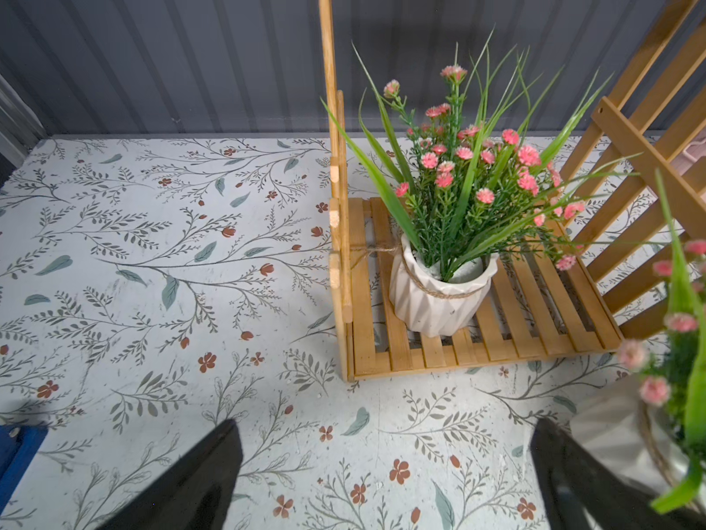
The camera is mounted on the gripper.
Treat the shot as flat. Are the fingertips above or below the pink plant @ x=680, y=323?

below

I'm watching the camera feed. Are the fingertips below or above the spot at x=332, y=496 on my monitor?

above

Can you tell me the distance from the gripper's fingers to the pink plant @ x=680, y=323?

6.9 in

